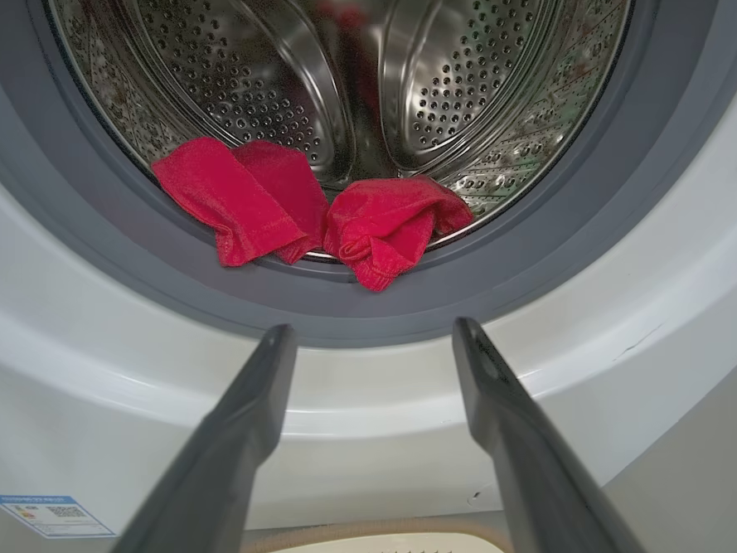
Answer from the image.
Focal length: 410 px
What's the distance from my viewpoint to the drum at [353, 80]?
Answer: roughly 0.436 m
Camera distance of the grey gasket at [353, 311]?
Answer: roughly 0.246 m
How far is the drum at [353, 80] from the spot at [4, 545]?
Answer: roughly 0.588 m
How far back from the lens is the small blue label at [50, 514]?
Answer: roughly 0.347 m
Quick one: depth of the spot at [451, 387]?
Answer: roughly 0.291 m
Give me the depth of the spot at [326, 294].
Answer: roughly 0.254 m
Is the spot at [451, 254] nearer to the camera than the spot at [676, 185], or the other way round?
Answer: the spot at [676, 185]
